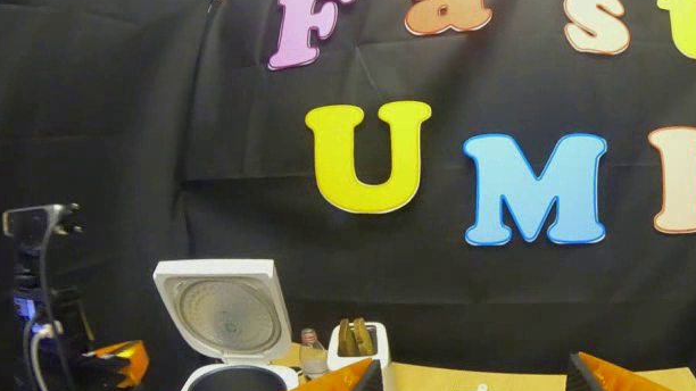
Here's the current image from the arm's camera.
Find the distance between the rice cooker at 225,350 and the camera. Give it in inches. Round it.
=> 25 inches
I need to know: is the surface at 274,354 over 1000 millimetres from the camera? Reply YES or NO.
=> NO
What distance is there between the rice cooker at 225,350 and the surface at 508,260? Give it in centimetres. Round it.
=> 68 centimetres
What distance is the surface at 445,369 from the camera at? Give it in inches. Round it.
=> 31 inches
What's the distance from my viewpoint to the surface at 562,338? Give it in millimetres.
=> 727 millimetres
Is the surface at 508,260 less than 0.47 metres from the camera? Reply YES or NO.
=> NO
